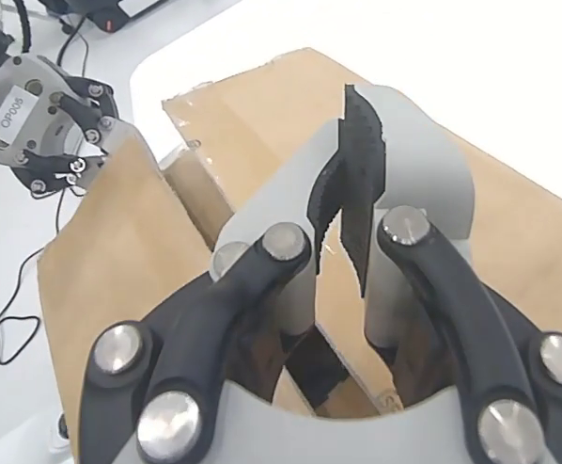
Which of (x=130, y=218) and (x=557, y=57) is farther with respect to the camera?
(x=557, y=57)

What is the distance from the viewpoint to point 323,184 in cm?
10.1

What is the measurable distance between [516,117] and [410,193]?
1.204ft

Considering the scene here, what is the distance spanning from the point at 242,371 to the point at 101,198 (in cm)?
26.0

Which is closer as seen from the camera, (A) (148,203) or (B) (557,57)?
(A) (148,203)

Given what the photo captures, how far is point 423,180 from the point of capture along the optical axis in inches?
3.56

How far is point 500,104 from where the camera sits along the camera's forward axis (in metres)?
0.40

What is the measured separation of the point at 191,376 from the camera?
2.80 inches

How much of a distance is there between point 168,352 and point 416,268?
0.04 meters

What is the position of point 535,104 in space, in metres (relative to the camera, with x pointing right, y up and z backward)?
(0.236, 0.113, -0.385)

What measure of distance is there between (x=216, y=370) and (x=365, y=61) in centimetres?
51.1

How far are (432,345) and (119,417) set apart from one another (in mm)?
48

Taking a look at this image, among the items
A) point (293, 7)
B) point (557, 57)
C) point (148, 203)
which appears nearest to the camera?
point (148, 203)

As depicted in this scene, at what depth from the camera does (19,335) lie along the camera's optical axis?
1.46 m

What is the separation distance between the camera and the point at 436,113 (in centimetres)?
43.6

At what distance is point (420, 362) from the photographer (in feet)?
0.28

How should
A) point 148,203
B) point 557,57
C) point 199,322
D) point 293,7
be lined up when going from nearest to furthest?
point 199,322
point 148,203
point 557,57
point 293,7

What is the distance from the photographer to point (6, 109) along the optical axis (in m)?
0.30

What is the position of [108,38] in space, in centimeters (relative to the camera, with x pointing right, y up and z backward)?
(-86.1, 92.6, -217.2)

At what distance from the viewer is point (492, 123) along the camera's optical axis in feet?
1.31

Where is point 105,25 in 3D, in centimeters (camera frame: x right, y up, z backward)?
(-86.4, 97.0, -212.8)

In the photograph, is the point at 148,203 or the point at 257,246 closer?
the point at 257,246

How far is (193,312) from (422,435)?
38mm
